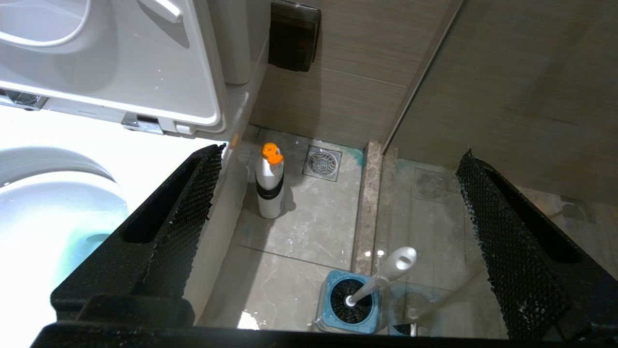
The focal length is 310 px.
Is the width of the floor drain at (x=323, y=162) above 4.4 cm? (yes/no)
yes
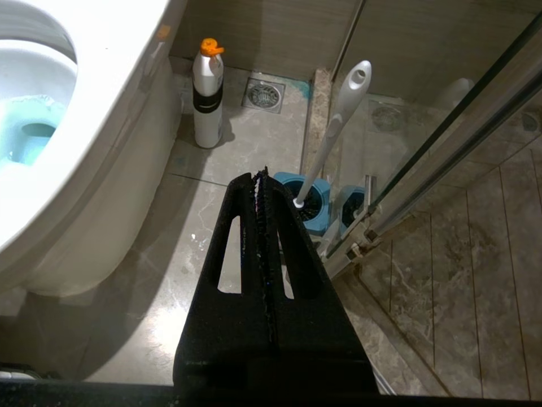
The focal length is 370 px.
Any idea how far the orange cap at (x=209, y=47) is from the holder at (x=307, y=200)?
31.0 cm
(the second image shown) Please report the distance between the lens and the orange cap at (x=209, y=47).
62.5 cm
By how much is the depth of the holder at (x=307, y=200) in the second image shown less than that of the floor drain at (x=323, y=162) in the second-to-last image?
28.2 cm
